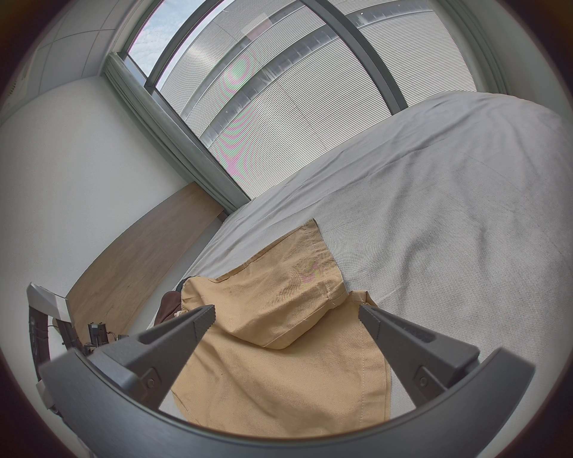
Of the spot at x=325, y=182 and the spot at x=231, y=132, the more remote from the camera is the spot at x=231, y=132.
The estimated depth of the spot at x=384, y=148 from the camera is 41.2 cm.
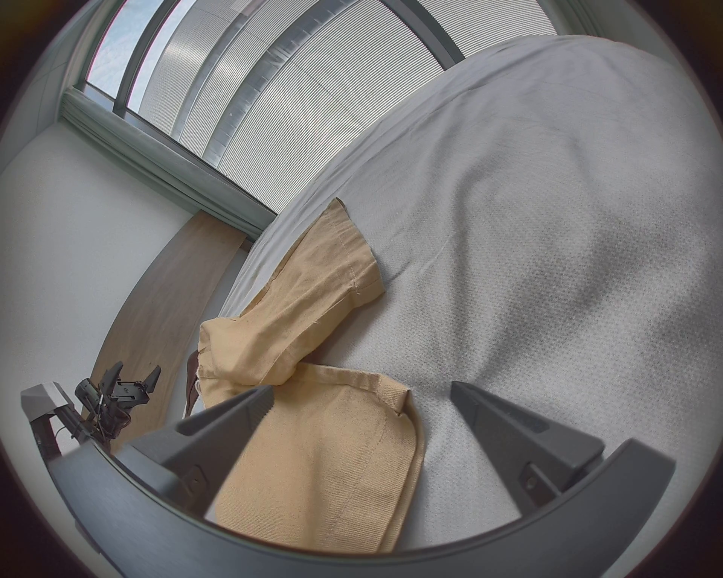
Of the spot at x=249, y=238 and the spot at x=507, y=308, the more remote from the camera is the spot at x=249, y=238.
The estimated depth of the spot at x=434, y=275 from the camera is 11.3 cm.
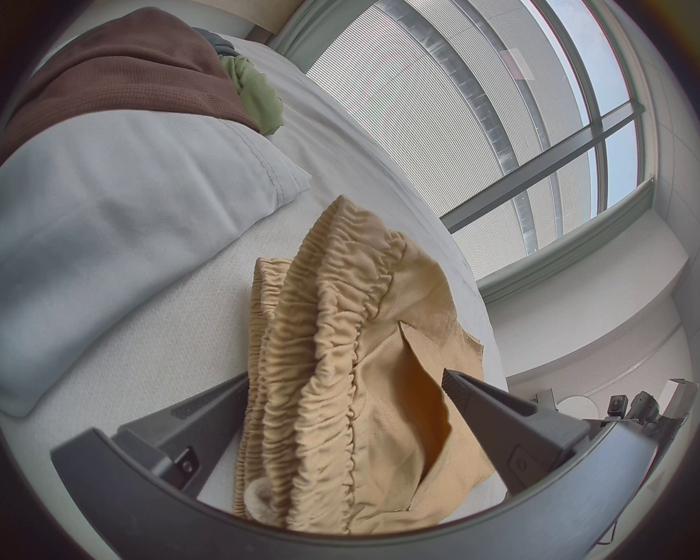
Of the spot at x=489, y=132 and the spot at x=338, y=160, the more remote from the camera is the spot at x=489, y=132.
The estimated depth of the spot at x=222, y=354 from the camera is 7.6 cm.
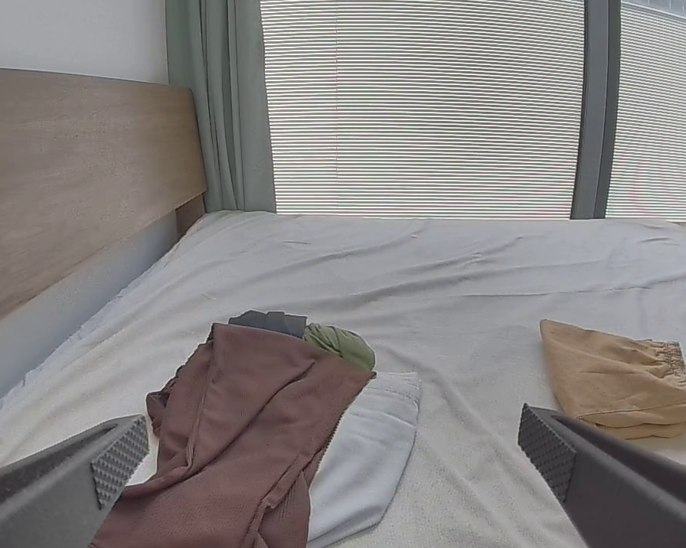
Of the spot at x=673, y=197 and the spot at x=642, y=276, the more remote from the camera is the spot at x=673, y=197.
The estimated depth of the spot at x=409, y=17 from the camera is 131.5 cm.
